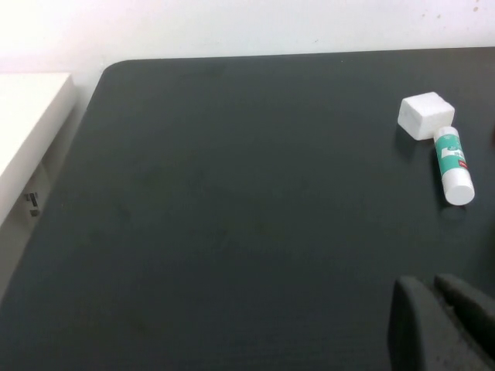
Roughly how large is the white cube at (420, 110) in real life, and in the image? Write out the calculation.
True size ≈ 4.1 cm
Edges: (408, 97), (439, 129)
Size in the image = sqrt((439 - 408)^2 + (129 - 97)^2) = 45 px
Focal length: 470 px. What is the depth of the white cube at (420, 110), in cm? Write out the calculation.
Depth = focal length * true size / size in the image = 470 * 4.1 / 45 = 42.8 cm
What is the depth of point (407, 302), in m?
0.102
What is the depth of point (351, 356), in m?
0.263
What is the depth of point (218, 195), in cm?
37.8
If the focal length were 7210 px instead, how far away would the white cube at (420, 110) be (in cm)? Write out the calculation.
Depth = focal length * true size / size in the image = 7210 * 4.1 / 45 = 656.9 cm
